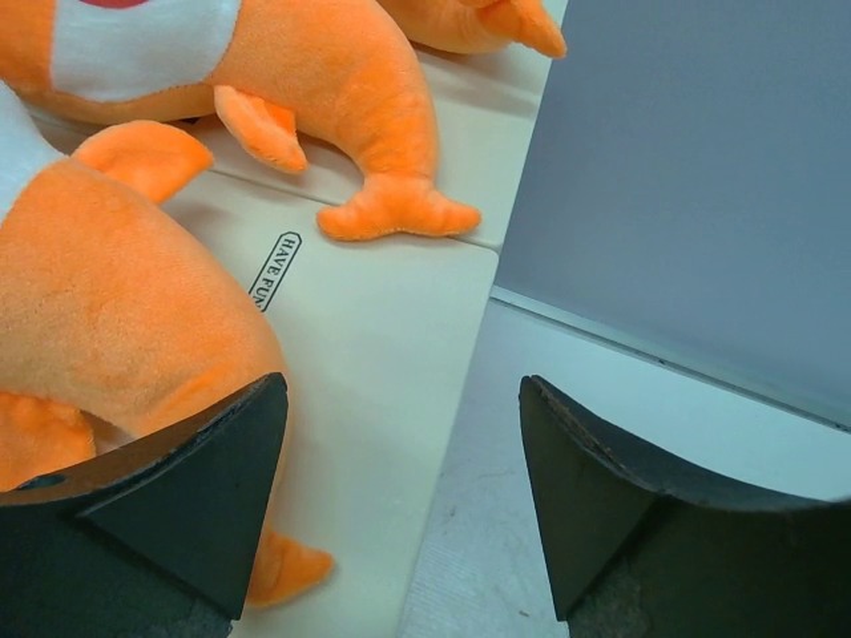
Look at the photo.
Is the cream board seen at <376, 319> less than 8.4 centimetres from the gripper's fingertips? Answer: yep
